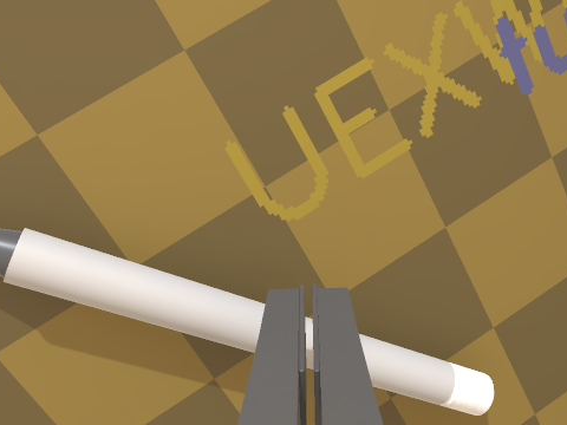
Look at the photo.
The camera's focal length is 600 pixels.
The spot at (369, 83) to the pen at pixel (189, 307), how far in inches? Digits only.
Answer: 1.8
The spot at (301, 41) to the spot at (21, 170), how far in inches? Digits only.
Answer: 1.8
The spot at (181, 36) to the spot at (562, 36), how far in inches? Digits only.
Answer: 2.6
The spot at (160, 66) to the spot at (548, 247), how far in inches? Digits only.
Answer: 3.1
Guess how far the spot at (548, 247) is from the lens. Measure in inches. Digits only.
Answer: 4.5
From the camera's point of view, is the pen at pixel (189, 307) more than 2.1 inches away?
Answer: yep
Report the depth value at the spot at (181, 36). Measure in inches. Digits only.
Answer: 3.5
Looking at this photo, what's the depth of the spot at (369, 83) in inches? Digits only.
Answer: 3.8
